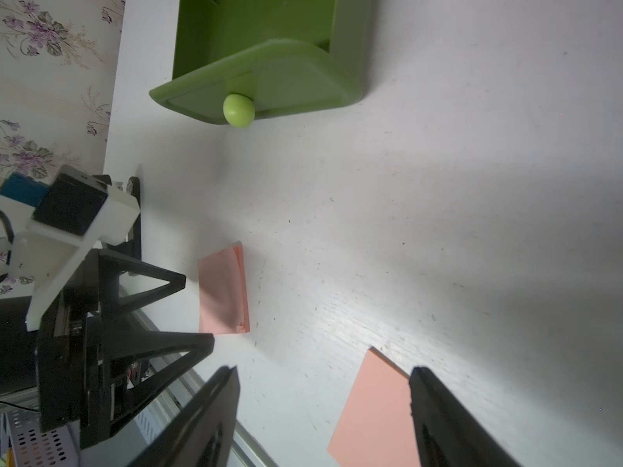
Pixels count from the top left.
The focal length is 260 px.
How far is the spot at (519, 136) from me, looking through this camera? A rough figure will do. approx. 5 inches
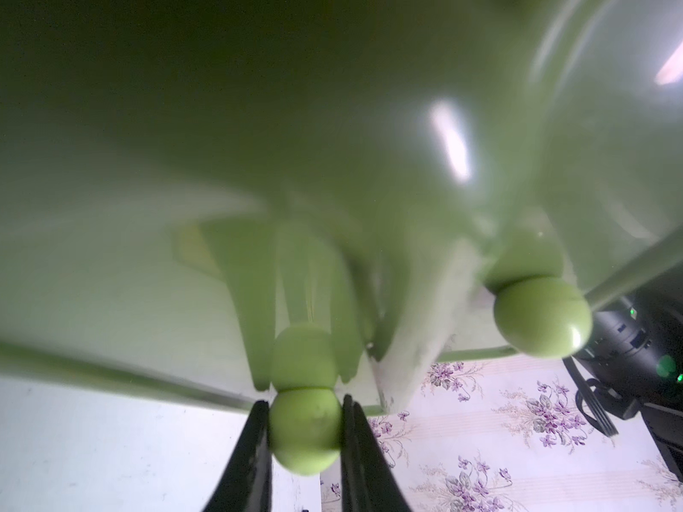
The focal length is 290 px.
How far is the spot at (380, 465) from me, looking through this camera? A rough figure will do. approx. 3 inches
